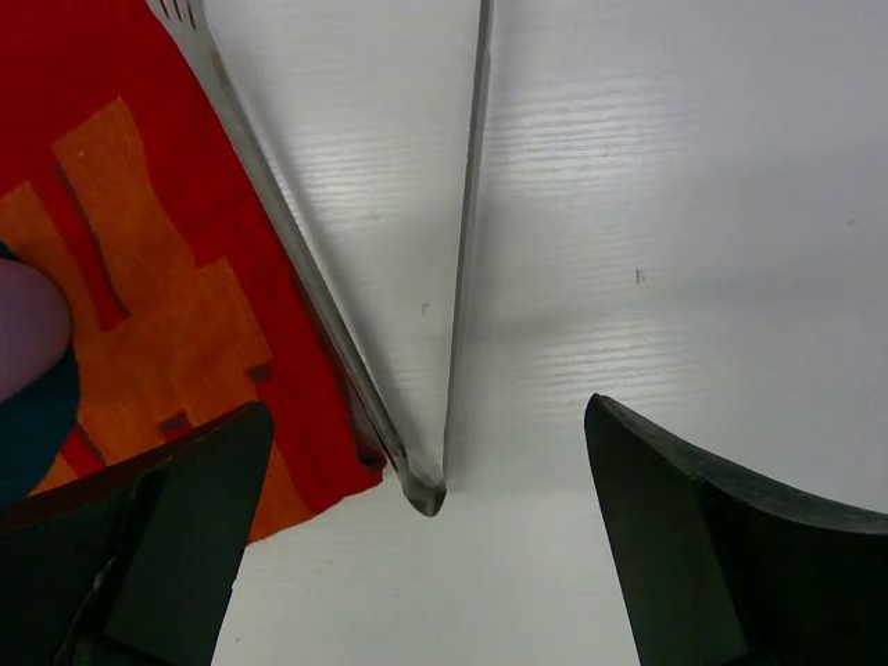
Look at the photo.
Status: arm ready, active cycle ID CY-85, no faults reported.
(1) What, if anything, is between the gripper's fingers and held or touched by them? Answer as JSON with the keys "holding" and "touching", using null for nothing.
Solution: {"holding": null, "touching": null}
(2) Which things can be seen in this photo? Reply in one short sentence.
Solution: A red and orange cloth, a metal fork, a thin grey strip, part of a rounded purple object, and two dark gripper fingers are in view on a white surface.
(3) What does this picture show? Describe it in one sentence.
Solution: Seen from above, a fork lies along the edge of a colourful cloth on a white surface, its handle end meeting a thin grey strip, with dark gripper fingers reaching in from the lower corners.
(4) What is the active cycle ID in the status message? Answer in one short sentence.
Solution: The active cycle ID is CY-85.
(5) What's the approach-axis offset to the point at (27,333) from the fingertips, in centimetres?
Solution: 6.4
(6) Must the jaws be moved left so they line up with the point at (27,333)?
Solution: Yes
